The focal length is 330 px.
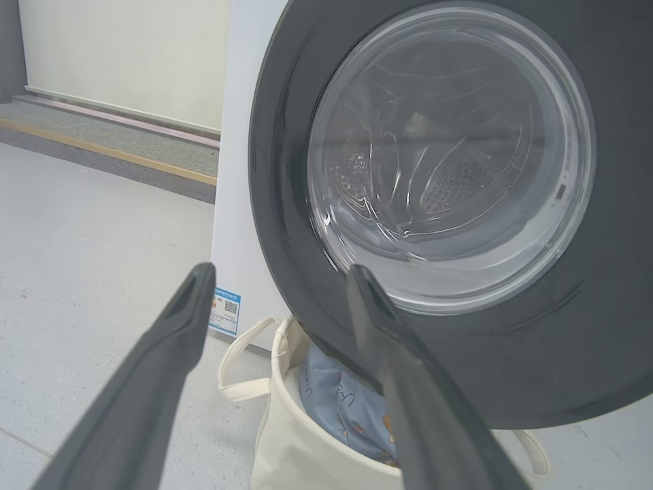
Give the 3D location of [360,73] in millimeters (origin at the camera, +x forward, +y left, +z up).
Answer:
(428, -43, 220)

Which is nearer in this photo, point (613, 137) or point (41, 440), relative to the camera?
point (613, 137)

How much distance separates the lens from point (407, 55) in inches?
16.34

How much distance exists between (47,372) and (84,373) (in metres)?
0.060

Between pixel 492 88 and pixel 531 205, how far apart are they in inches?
6.31

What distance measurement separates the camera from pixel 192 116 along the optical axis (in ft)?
4.804

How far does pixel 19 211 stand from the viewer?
89.4cm

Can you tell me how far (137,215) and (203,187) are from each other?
0.280 metres

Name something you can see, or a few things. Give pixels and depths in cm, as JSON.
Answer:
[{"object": "washer", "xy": [239, 203], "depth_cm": 53.6}]

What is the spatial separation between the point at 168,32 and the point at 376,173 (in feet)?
4.396

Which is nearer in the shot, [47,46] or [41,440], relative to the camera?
[41,440]

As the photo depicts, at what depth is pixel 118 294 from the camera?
729 mm

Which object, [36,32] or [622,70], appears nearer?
[622,70]

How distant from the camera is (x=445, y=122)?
457mm

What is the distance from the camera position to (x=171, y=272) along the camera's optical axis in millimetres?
844

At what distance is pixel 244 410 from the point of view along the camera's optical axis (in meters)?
0.572

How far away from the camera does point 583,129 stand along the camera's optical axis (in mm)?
392

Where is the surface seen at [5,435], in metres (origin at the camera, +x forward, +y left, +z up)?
(0.426, 0.466, -0.279)
